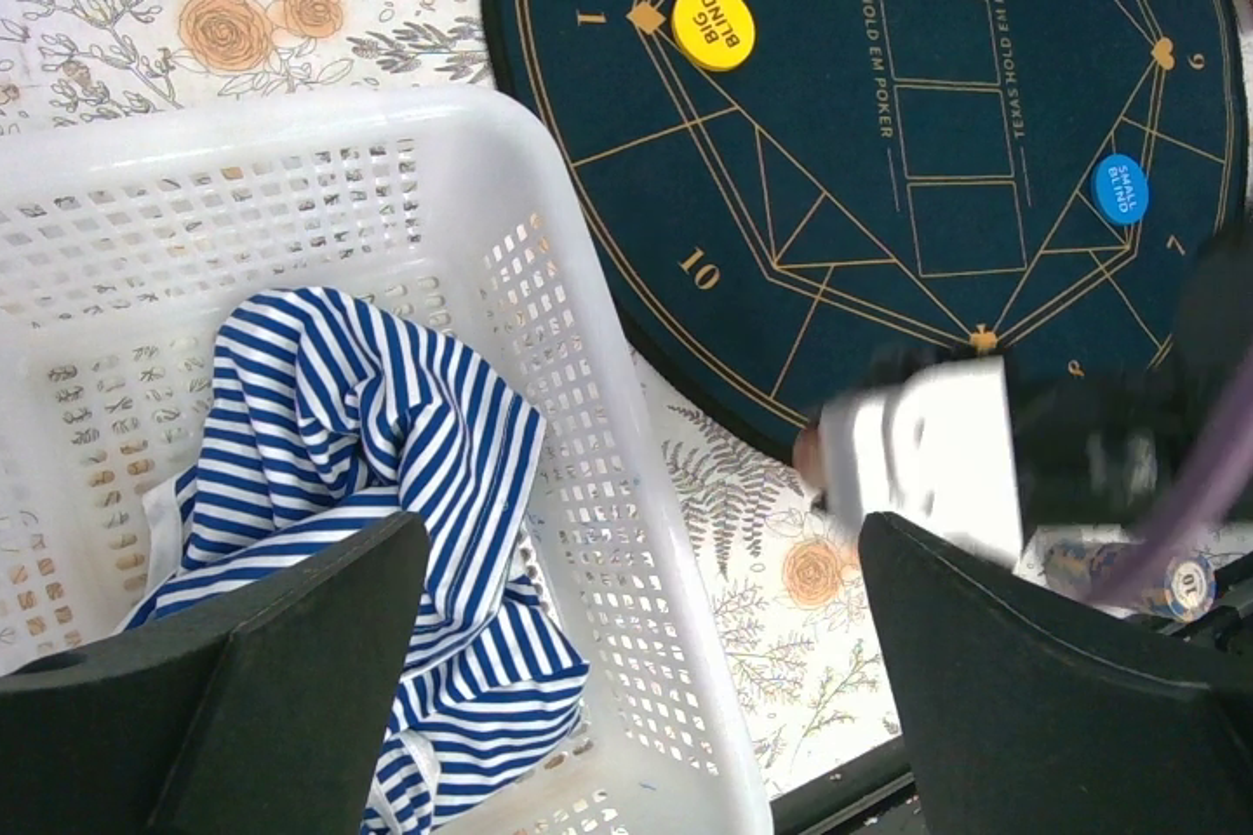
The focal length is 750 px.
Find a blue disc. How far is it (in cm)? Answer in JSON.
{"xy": [1123, 192], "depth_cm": 52.9}
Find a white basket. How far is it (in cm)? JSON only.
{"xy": [108, 230], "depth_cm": 26.8}
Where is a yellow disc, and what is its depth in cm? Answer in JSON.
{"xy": [723, 39], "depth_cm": 43.0}
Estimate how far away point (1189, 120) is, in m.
0.56
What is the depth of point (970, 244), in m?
0.49
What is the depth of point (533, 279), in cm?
31.8
